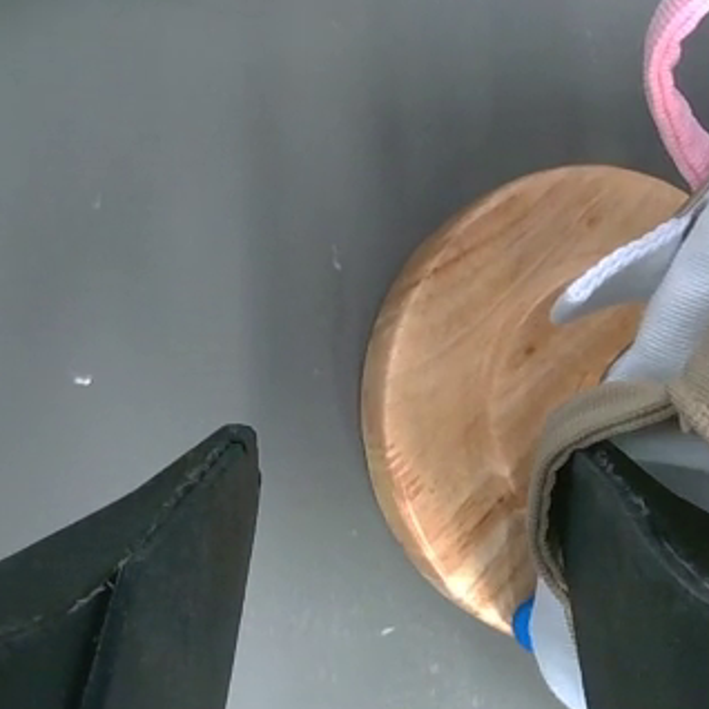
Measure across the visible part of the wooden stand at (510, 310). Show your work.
True size ~ 12.6 cm
Opposite edges: (412, 561), (567, 167)
Size in pixels = sqrt((567 - 412)**2 + (561 - 167)**2) = 423 px
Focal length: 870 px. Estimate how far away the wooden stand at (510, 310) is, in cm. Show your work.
Distance from the camera = focal length * true size / size in pixels = 870 * 12.6 / 423 = 25.9 cm
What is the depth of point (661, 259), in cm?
13.1
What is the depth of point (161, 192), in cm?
24.5
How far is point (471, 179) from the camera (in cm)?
28.1
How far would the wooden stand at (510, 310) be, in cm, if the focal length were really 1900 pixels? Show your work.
Distance from the camera = focal length * true size / size in pixels = 1900 * 12.6 / 423 = 56.6 cm
